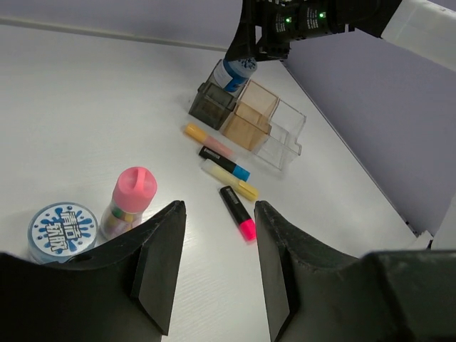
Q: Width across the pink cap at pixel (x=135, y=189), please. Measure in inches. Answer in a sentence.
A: The real-world width of the pink cap at pixel (x=135, y=189) is close to 1.5 in.
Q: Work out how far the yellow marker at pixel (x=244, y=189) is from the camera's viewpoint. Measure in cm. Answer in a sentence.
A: Seen from the camera, the yellow marker at pixel (x=244, y=189) lies at a depth of 51.2 cm.
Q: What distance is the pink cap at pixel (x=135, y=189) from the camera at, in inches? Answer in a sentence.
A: The depth of the pink cap at pixel (x=135, y=189) is 11.1 in.
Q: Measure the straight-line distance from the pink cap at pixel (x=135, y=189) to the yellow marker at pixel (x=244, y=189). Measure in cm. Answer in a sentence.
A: The distance from the pink cap at pixel (x=135, y=189) to the yellow marker at pixel (x=244, y=189) is 26.2 cm.
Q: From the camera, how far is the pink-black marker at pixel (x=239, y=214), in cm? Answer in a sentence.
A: The range from the camera to the pink-black marker at pixel (x=239, y=214) is 47.6 cm.
